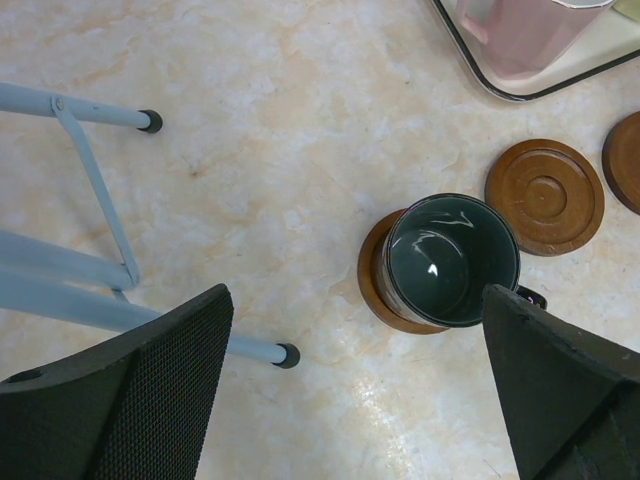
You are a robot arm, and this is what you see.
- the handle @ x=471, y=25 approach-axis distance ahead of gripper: 29.9 centimetres
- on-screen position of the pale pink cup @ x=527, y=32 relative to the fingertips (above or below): Above
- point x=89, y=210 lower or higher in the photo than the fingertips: Higher
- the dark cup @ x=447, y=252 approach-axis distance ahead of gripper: 15.0 centimetres
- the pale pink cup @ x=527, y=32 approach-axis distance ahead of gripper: 27.0 centimetres
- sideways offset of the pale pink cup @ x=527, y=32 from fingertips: Right: 13.8 centimetres
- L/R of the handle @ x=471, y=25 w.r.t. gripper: Right
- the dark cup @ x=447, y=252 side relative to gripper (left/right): Right
